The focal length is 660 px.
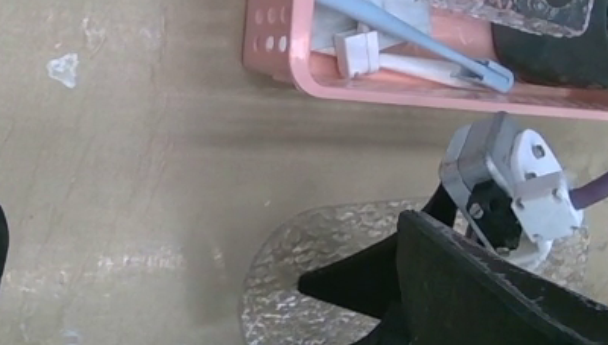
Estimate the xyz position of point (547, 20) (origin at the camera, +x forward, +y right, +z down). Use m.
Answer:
(0.391, 0.141, -0.089)

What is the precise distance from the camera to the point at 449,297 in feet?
0.387

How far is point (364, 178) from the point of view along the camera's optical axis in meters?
0.428

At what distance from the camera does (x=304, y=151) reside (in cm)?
40.1

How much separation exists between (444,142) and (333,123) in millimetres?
90

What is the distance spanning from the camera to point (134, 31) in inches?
13.18

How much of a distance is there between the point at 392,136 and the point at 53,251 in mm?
221

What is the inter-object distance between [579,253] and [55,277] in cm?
40.2

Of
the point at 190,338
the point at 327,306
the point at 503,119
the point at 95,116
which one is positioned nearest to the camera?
the point at 503,119

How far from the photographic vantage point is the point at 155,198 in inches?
14.15

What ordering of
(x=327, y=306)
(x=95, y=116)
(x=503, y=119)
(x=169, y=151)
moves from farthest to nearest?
(x=327, y=306), (x=169, y=151), (x=95, y=116), (x=503, y=119)

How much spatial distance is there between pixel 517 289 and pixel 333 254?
1.076ft

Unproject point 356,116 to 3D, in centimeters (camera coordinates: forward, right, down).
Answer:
(41.5, 3.2, -3.6)

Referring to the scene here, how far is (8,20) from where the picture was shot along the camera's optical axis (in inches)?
11.90

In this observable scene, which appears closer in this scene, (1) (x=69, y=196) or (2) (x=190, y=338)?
(1) (x=69, y=196)

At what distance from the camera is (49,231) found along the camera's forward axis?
0.334 meters

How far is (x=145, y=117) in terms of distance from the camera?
1.140ft

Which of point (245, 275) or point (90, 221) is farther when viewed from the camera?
point (245, 275)

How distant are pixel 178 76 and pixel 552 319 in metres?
0.290

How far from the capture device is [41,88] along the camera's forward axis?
0.317 metres

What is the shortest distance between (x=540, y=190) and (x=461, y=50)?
0.213 metres

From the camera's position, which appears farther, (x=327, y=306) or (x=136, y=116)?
(x=327, y=306)

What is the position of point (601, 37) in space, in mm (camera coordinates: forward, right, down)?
(401, 174, -81)
